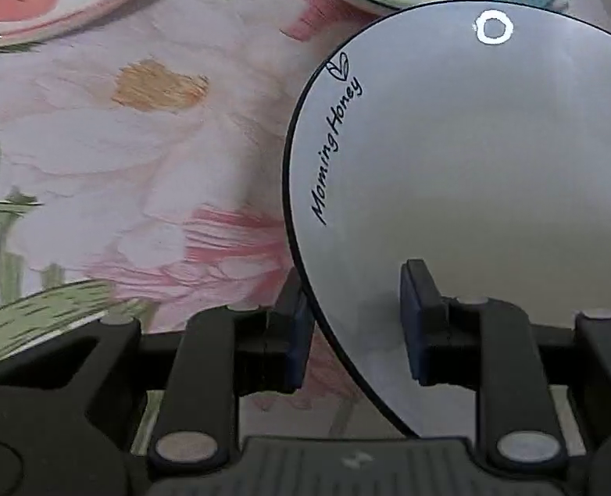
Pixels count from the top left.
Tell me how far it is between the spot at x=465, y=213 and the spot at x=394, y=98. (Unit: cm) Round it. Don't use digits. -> five centimetres
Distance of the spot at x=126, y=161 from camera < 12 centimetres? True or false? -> false
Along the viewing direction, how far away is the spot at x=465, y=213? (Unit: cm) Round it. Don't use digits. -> twenty centimetres
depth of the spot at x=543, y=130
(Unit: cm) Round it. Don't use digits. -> twenty-two centimetres
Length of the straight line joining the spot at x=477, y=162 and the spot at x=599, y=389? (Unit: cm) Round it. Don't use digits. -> fourteen centimetres
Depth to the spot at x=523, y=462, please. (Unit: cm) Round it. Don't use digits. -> six centimetres
